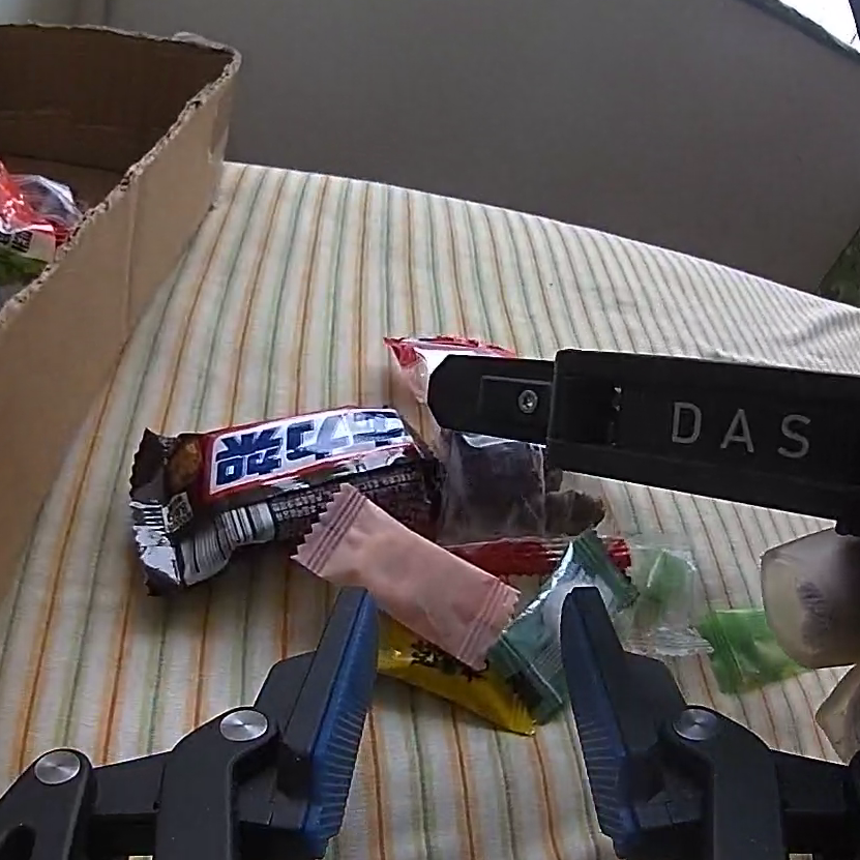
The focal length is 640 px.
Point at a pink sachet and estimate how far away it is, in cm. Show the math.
Location: (439, 595)
Endpoints: (318, 520), (498, 634)
Apparent size = sqrt((498 - 318)^2 + (634 - 520)^2) = 213 px
Physical size ≈ 4.8 cm
Depth = focal length * physical size / apparent size = 640 * 4.8 / 213 = 14.4 cm
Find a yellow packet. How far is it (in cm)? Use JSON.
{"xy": [410, 660], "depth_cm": 13.3}
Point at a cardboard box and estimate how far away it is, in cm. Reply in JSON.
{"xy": [117, 114], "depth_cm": 20.5}
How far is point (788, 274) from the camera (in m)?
0.895
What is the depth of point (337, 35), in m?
0.553
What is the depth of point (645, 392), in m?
0.090
